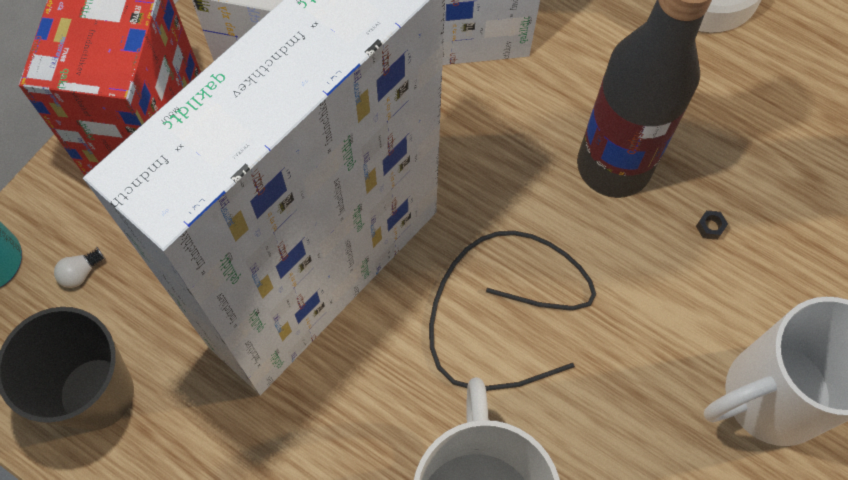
The distance from the camera to the mug located at (x=807, y=367) is 70.0 cm.
The distance from the camera to the box located at (x=105, y=71) is 60.6 cm.
The distance from the camera to the cup located at (x=65, y=370) is 68.8 cm.
The distance from the camera to pixel (x=390, y=321) is 71.5 cm.
